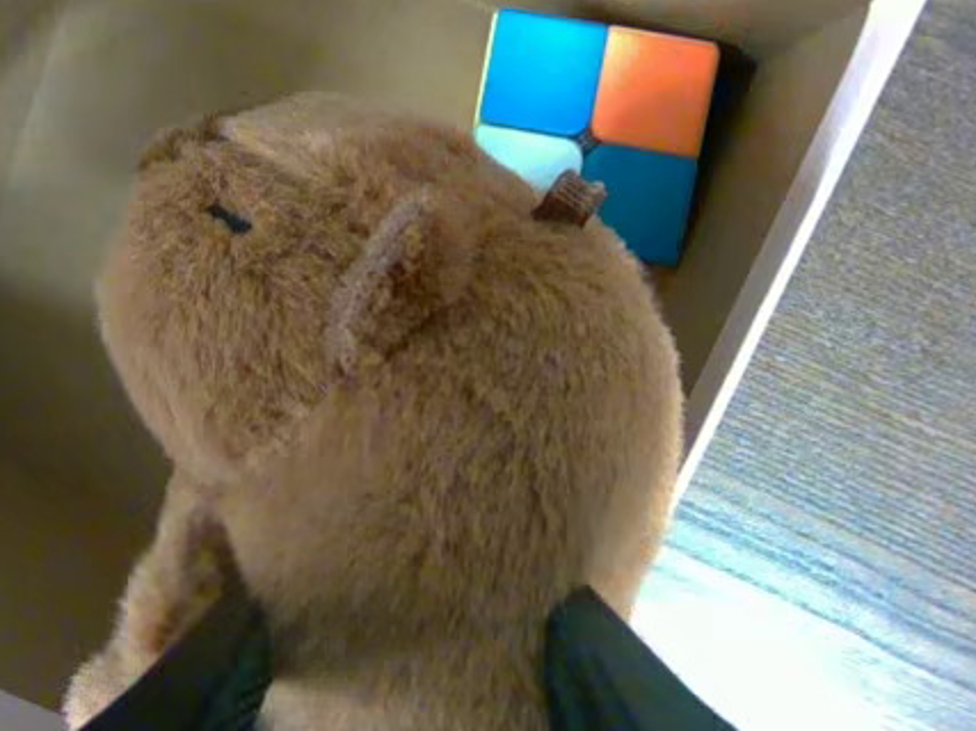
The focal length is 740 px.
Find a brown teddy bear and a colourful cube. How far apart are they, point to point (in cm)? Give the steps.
Brown teddy bear: pixel (392, 346), depth: about 8.4 cm
Colourful cube: pixel (595, 90), depth: about 16.3 cm
Gap in the image plane: about 6.8 cm
Depth gap = 16.3 - 8.4 = 7.9 cm
Straight-line distance = sqrt(gap in the image plane^2 + depth gap^2) = sqrt(6.8^2 + 7.9^2) = 10.4 cm
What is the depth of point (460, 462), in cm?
8.0
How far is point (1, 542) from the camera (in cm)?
19.7
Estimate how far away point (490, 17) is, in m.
0.211
